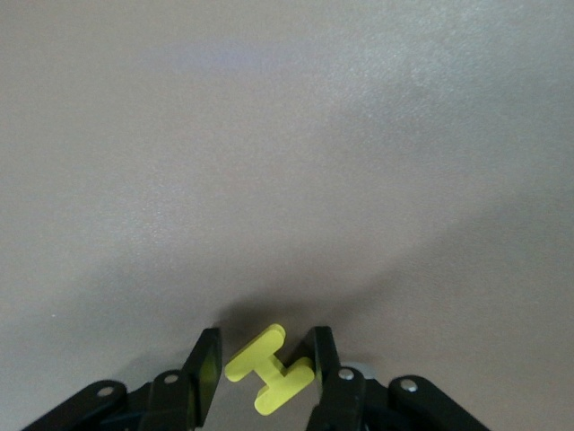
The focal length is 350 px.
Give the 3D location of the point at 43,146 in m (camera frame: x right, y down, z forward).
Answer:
(-0.112, -0.032, 0.157)

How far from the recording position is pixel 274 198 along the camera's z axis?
151mm

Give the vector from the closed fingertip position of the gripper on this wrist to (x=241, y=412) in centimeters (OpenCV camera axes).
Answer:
(-1.2, 3.3, 0.0)

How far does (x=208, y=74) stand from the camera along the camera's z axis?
0.148m

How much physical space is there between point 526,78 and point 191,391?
17.2 cm

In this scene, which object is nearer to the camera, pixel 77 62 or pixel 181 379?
pixel 181 379

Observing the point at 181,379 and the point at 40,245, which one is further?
the point at 40,245

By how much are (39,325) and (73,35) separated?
5.36 inches

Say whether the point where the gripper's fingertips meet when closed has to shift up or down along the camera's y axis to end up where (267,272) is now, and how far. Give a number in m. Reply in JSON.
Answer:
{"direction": "up", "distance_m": 0.035}

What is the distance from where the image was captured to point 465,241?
0.147 metres

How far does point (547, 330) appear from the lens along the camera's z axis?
5.81 inches

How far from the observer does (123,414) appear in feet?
0.340

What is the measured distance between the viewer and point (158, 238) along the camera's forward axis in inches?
6.21

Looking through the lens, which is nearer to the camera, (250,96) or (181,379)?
(181,379)

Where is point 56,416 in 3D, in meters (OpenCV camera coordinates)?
(-0.065, 0.055, 0.096)

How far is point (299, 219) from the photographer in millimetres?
152

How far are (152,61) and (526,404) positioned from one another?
222mm

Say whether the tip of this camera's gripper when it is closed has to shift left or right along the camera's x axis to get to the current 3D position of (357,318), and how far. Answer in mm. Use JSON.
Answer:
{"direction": "right", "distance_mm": 41}

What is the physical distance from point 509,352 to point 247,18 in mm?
182

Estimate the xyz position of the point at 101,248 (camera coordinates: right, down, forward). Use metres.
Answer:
(-0.087, 0.015, 0.160)

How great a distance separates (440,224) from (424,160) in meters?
0.028

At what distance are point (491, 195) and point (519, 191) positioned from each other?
0.012 meters

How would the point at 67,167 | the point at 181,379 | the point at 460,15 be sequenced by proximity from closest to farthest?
the point at 181,379 < the point at 460,15 < the point at 67,167

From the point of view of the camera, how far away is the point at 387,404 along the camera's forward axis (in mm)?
106

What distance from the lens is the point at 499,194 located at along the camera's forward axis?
143 mm

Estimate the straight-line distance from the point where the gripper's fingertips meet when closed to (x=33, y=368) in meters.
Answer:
0.117

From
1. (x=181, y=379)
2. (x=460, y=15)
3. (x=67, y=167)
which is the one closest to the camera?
(x=181, y=379)
